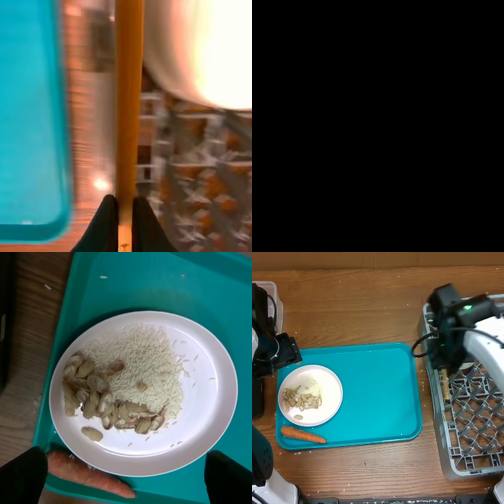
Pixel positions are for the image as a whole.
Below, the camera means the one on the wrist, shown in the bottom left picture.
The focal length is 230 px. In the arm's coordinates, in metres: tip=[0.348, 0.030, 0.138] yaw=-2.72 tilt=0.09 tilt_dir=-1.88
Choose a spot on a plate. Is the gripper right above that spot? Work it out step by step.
Plate: at (209, 392)
Going straight down, the gripper lands at: (118, 361)
Gap right in the picture ≈ 0.097 m
Gap up in the picture ≈ -0.038 m
Picture right, in the arm's axes = (cos(yaw), sin(yaw)) = (cos(-2.72), sin(-2.72)) = (-0.912, -0.409)
Picture up, in the arm's axes = (-sin(yaw), cos(yaw)) = (0.409, -0.912)
Move = gap right × picture right + gap up × picture up = 0.097 × (-0.912, -0.409) + (-0.038) × (0.409, -0.912) = (-0.104, -0.005) m
Goal = tip + move = (0.348, 0.030) + (-0.104, -0.005) = (0.244, 0.025) m
Length of the move = √((-0.104)² + (-0.005)²) = 0.104 m
Lined up (within 0.02 m)? 0.104 ≥ 0.02, so no
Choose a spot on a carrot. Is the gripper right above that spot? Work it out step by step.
Carrot: at (91, 475)
Going straight down, the gripper lands at: (118, 361)
Gap right in the picture ≈ -0.033 m
Gap up in the picture ≈ -0.142 m
Picture right, in the arm's axes = (cos(yaw), sin(yaw)) = (cos(-2.72), sin(-2.72)) = (-0.912, -0.409)
Picture up, in the arm's axes = (-sin(yaw), cos(yaw)) = (0.409, -0.912)
Move = gap right × picture right + gap up × picture up = -0.033 × (-0.912, -0.409) + (-0.142) × (0.409, -0.912) = (-0.028, 0.143) m
Goal = tip + move = (0.348, 0.030) + (-0.028, 0.143) = (0.320, 0.173) m
Length of the move = √((-0.028)² + 0.143²) = 0.146 m
Lined up (within 0.02 m)? 0.146 ≥ 0.02, so no
